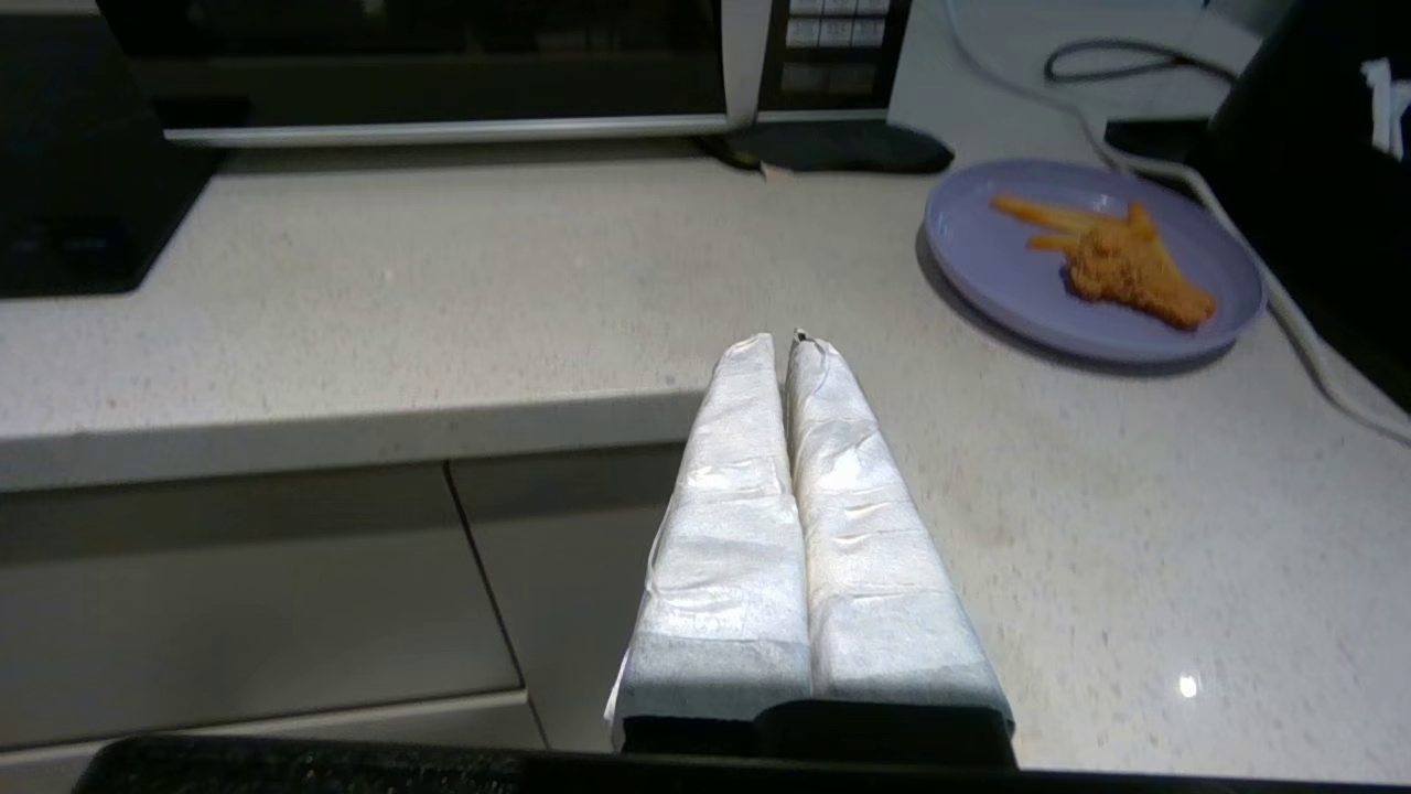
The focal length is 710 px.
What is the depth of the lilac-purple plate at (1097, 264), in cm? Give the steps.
True size ~ 19.8 cm
Edge pixels: (925, 228), (1264, 300)
Apparent size = sqrt((1264 - 925)**2 + (300 - 228)**2) = 347 px
Depth = focal length * true size / apparent size = 710 * 19.8 / 347 = 40.5 cm
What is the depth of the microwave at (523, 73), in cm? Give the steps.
True size ~ 48.1 cm
Edge pixels: (132, 73), (894, 73)
Apparent size = 894 - 132 = 762 px
Depth = focal length * true size / apparent size = 710 * 48.1 / 762 = 44.8 cm
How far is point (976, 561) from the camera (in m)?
0.30
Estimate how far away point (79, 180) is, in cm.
46.2
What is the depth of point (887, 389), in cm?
36.9
